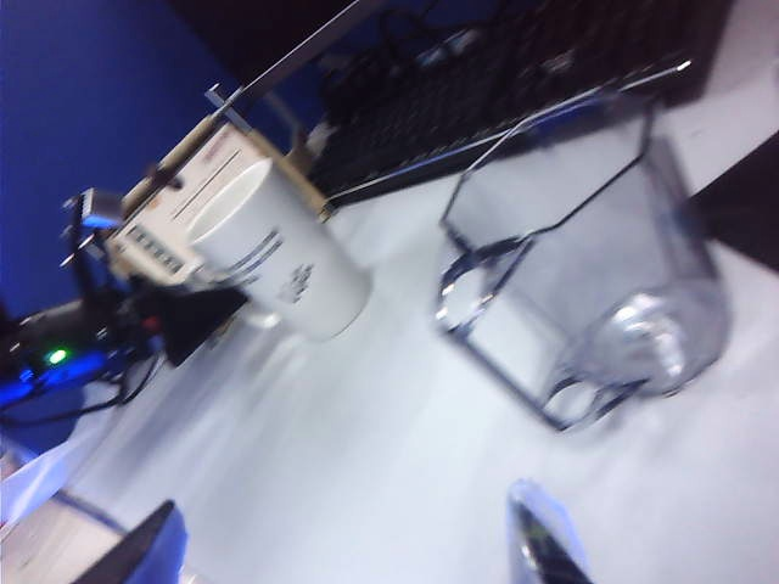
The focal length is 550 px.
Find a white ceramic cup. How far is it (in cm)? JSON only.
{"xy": [256, 234], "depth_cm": 36.1}
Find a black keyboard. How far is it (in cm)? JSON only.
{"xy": [415, 122], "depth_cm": 51.2}
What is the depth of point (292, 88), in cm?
85.2
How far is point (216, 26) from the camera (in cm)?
54.5
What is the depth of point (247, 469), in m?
0.375
